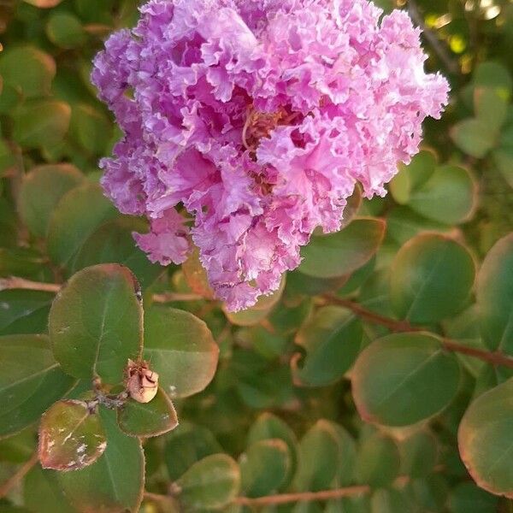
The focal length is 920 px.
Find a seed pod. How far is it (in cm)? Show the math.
Position in the image: (141, 381)
Opposite edges: (134, 362), (147, 402)
Apparent size = √((147 − 134)² + (402 − 362)²) = 42 px
True size ≈ 1.1 cm
Depth = focal length × true size ÷ apparent size = 920 × 1.1 ÷ 42 = 24.1 cm
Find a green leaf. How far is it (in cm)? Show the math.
Position in the image: (97, 322)
Opposite edges: (88, 377), (108, 264)
Apparent size = √((108 − 88)² + (377 − 264)²) = 115 px
True size ≈ 3.2 cm
Depth = focal length × true size ÷ apparent size = 920 × 3.2 ÷ 115 = 25.6 cm
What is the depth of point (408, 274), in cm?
32.9
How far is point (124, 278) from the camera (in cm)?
25.4
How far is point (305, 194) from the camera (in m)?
0.23
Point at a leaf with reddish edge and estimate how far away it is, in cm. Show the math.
Position in the image: (70, 436)
Opposite edges: (56, 469), (85, 403)
Apparent size = √((85 − 56)² + (469 − 403)²) = 72 px
True size ≈ 1.9 cm
Depth = focal length × true size ÷ apparent size = 920 × 1.9 ÷ 72 = 24.3 cm
